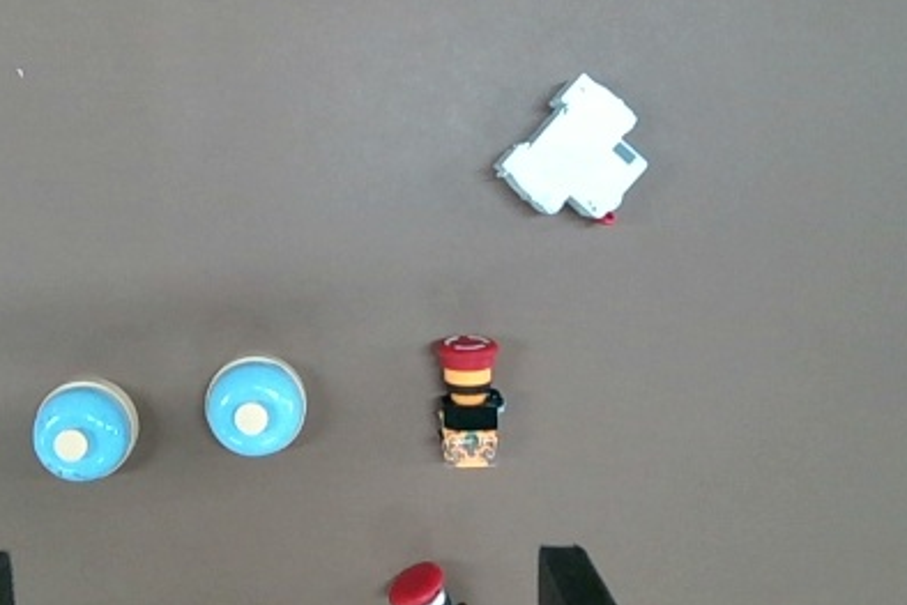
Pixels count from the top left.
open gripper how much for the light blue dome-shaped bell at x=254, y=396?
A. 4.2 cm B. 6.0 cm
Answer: B
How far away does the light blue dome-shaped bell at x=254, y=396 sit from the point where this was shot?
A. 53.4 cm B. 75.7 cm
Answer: A
